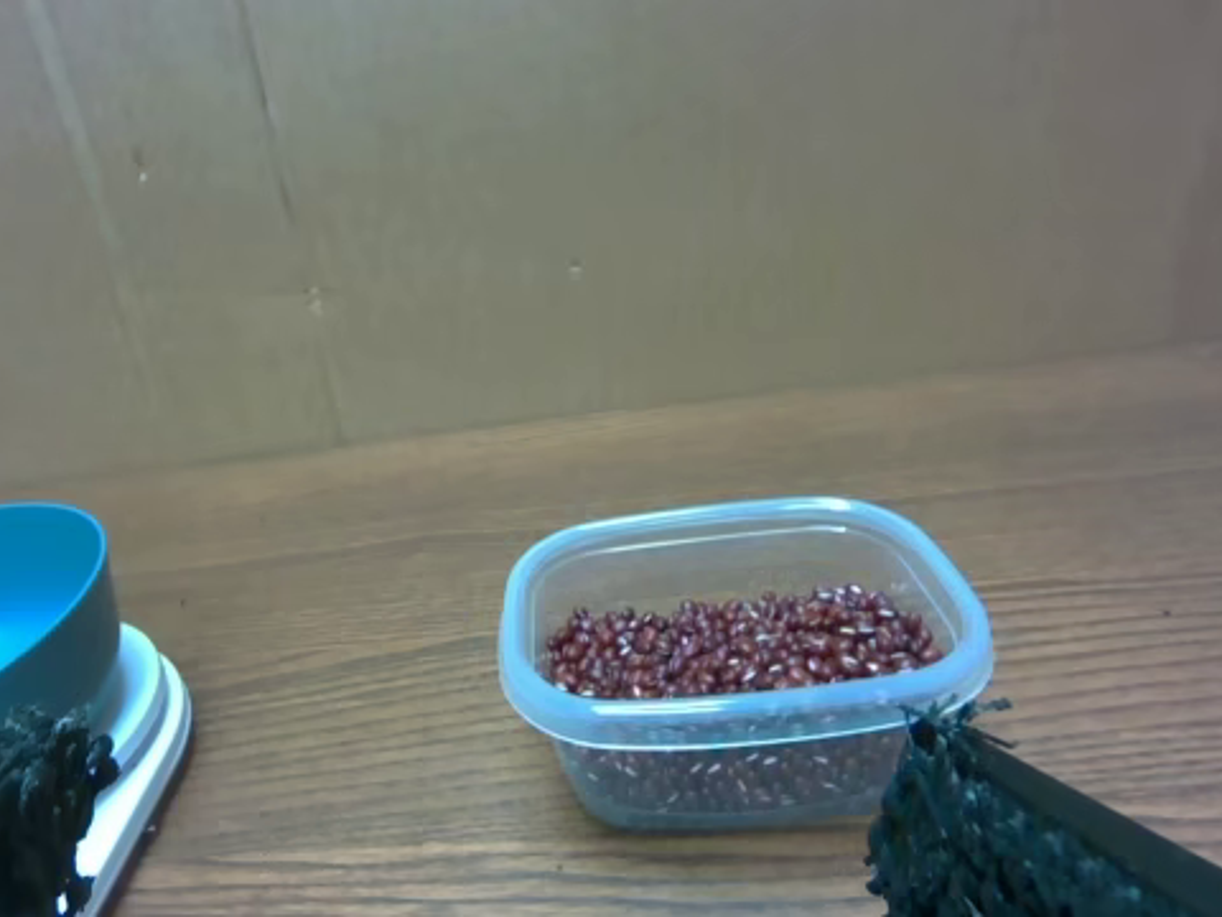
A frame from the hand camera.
distance from camera to the bowl seen at [762, 760]? A rough figure will do. Tell me briefly.
Somewhere near 26 cm.

How wide does the bowl seen at [762, 760] measure? A rough figure will do. Answer in a sentence.
It measures about 15 cm.

